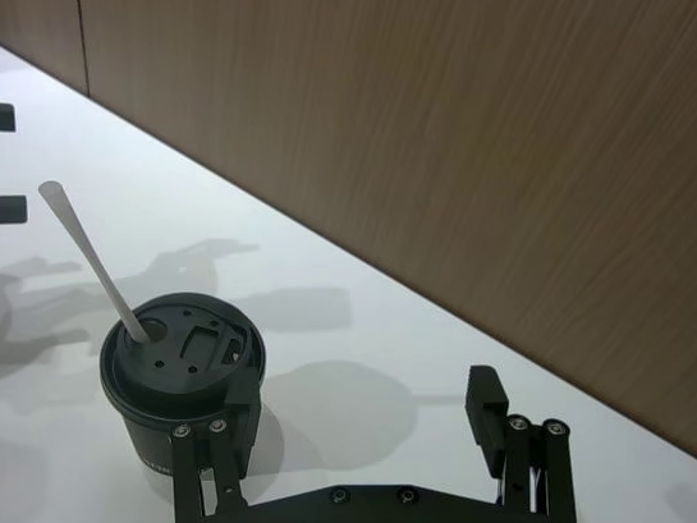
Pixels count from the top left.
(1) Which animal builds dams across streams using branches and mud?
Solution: The beaver
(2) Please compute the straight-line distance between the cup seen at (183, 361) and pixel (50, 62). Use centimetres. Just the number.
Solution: 61.4
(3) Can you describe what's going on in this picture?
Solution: A black gripper with two open fingers reaches over a white surface, with its left finger at a black lidded cup that has a pale stick or straw poking out. A brown wood-grain panel fills the upper right, and soft shadows fall across the white surface. Two dark pieces of something else poke in at the left edge.
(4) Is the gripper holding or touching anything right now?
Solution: It seems to be touching a black cup
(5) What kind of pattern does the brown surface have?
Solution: It has a fine wood grain of thin, mostly parallel streaks.
